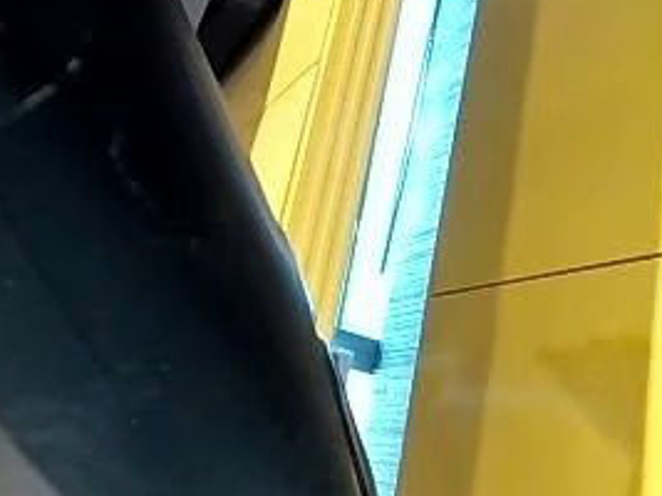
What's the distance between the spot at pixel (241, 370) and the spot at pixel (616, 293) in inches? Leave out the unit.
27.4
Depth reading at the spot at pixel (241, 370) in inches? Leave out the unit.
2.8
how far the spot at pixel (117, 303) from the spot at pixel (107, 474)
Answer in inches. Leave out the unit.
0.8
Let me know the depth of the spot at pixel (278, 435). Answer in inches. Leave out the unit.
3.1
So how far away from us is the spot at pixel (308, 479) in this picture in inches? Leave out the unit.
3.3
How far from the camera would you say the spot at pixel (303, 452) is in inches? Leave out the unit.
3.2
